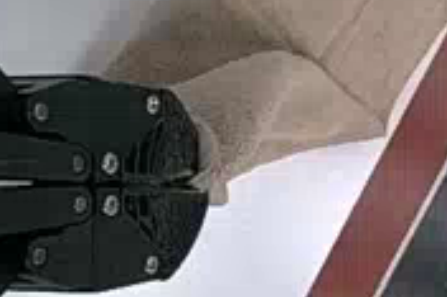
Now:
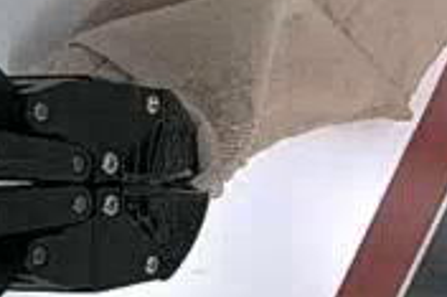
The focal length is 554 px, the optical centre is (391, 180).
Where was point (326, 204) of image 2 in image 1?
[304, 202]
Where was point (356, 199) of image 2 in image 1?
[335, 198]
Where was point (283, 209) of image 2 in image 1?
[261, 206]
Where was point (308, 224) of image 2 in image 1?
[286, 221]
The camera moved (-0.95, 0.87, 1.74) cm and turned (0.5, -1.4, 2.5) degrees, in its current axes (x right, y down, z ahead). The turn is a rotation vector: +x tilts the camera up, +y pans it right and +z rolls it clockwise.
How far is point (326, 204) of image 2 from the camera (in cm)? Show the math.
In image 1: (304, 202)
Lens distortion: small
Without the rotation = (304, 202) rotated by (-0.5, 1.4, -2.5) degrees = (319, 210)
Disparity in x = 319 - 326 = -7 px, too small to triangulate
Depth by eye ≈ 63.1 cm
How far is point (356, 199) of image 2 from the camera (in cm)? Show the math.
In image 1: (335, 198)
Lens distortion: small
Without the rotation = (335, 198) rotated by (-0.5, 1.4, -2.5) degrees = (350, 205)
Disparity in x = 350 - 356 = -6 px, too small to triangulate
Depth by eye ≈ 68.5 cm
